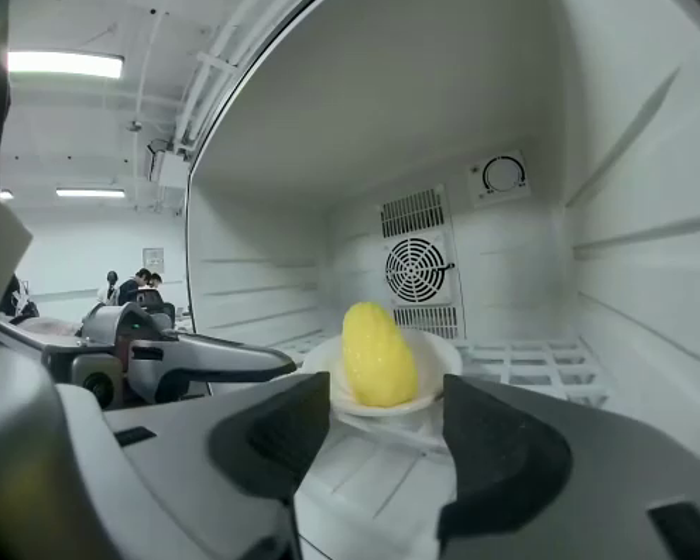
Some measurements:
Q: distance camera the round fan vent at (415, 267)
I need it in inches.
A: 10.2 in
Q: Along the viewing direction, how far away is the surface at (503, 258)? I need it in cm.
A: 19.1 cm
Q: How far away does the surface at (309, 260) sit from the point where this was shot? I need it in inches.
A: 14.1 in
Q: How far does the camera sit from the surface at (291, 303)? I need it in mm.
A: 328 mm
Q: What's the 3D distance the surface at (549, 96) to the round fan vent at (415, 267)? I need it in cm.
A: 22.2 cm
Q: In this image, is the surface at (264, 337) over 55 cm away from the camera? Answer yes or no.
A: no
